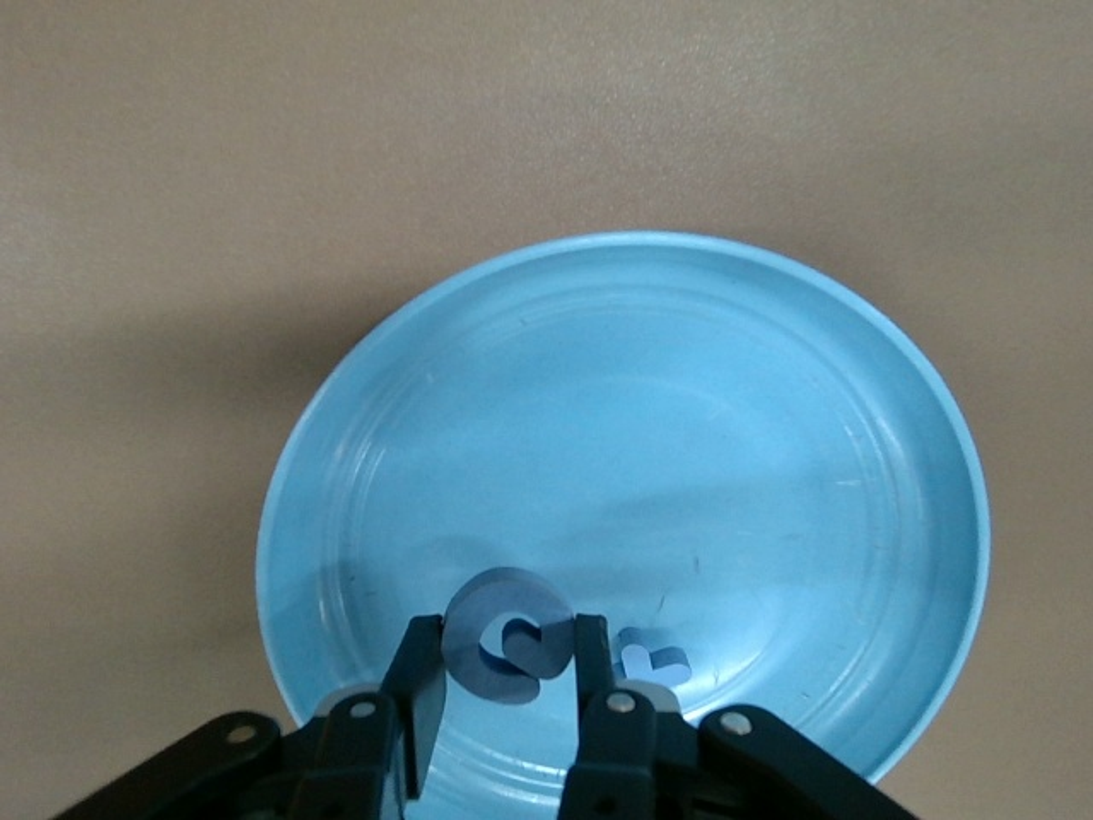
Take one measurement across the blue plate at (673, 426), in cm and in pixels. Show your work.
Real size ≈ 18.2 cm
Edges: (281, 456), (988, 527)
Size in the image = √((988 − 281)² + (527 − 456)²) = 711 px
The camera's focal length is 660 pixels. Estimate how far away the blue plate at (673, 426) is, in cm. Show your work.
Depth = focal length × real size ÷ size in the image = 660 × 18.2 ÷ 711 = 16.9 cm
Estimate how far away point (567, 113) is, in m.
0.17
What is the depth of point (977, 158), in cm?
17.3
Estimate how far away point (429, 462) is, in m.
0.19
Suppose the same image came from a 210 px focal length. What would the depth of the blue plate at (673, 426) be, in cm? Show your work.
Depth = focal length × real size ÷ size in the image = 210 × 18.2 ÷ 711 = 5.4 cm
